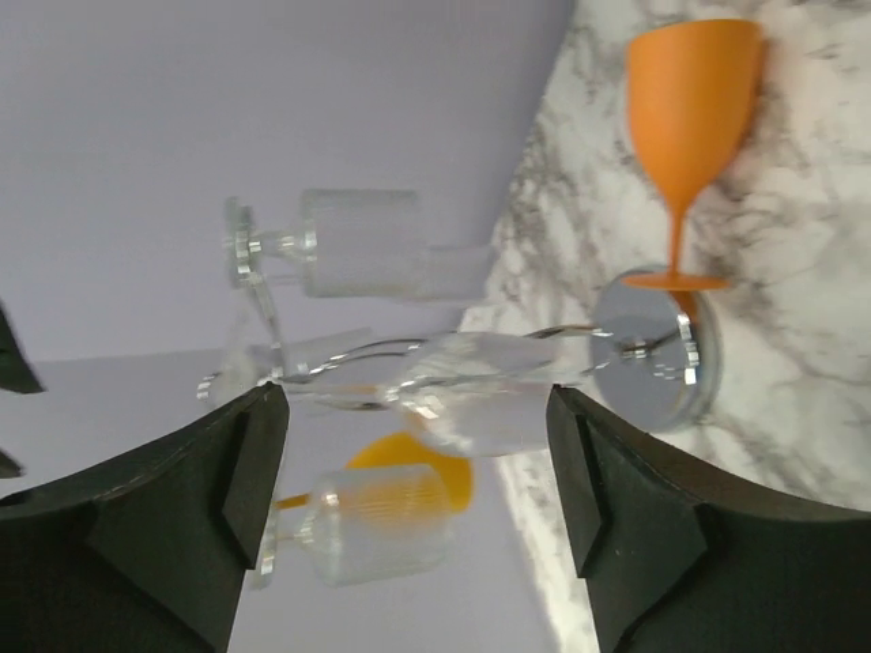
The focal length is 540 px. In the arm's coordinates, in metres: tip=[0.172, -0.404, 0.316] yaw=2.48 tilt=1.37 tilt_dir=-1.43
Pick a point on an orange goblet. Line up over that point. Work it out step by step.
Orange goblet: at (694, 71)
Going straight down, the gripper lands: right of the picture
Offset right in the picture ≈ -0.148 m
Offset up in the picture ≈ 0.158 m
Picture right, in the arm's axes = (cos(yaw), sin(yaw)) = (cos(2.48), sin(2.48)) = (-0.789, 0.614)
Picture up, in the arm's axes = (-sin(yaw), cos(yaw)) = (-0.614, -0.789)
Move = offset right × picture right + offset up × picture up = -0.148 × (-0.789, 0.614) + 0.158 × (-0.614, -0.789) = (0.020, -0.216) m
Target = tip + move = (0.172, -0.404) + (0.020, -0.216) = (0.192, -0.620) m
Distance to move = √(0.020² + (-0.216)²) = 0.217 m
Lined up before the move (within 0.02 m)? 0.217 ≥ 0.02, so no
